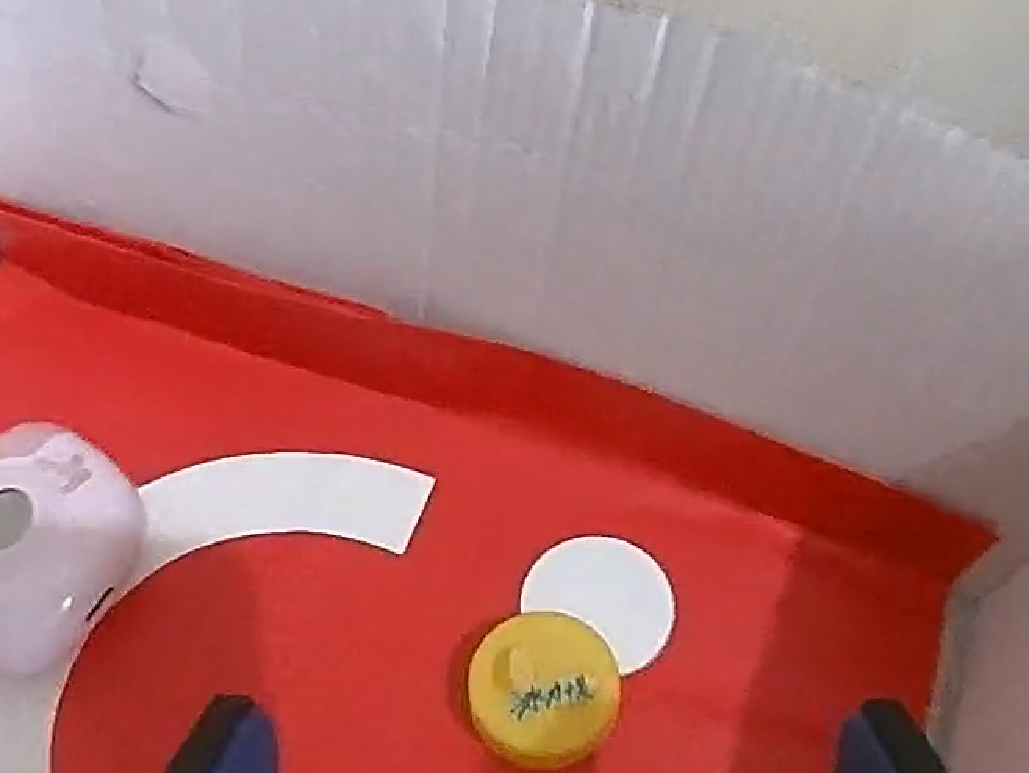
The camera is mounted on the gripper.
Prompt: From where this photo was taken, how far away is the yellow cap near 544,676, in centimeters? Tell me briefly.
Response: The yellow cap near 544,676 sits 17.4 centimeters from the camera.

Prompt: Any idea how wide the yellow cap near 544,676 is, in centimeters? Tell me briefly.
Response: The yellow cap near 544,676 has a width of 2.8 centimeters.

